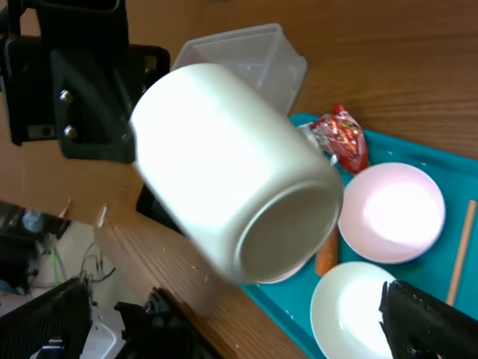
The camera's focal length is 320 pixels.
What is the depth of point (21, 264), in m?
3.19
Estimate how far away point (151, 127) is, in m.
0.13
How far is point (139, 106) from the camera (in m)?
0.14
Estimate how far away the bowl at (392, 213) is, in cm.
38.1
